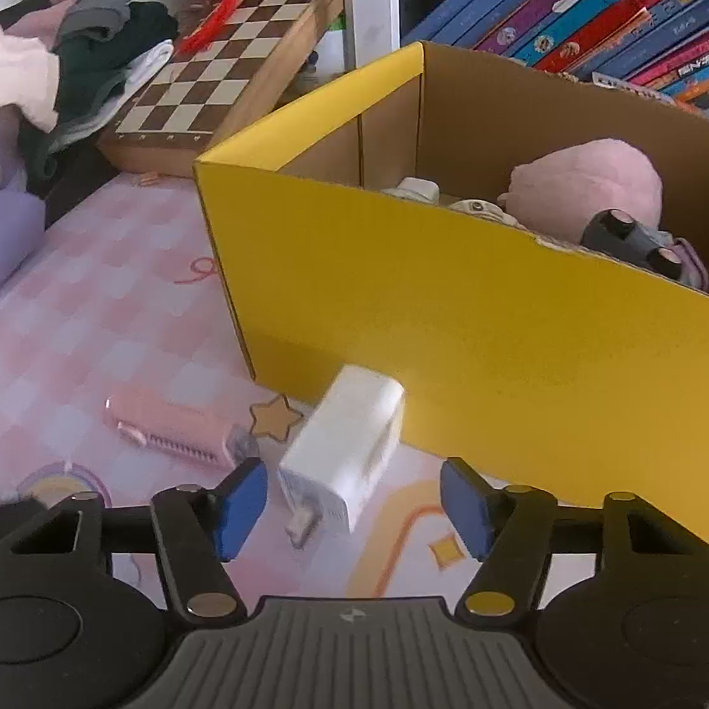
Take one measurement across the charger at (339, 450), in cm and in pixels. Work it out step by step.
Physical size ≈ 7.3 cm
Opposite edges: (291, 542), (380, 374)
Size in the image = sqrt((380 - 291)^2 + (542 - 374)^2) = 190 px
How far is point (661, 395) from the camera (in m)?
0.12
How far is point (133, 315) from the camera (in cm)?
27.1
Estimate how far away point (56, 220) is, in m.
0.36
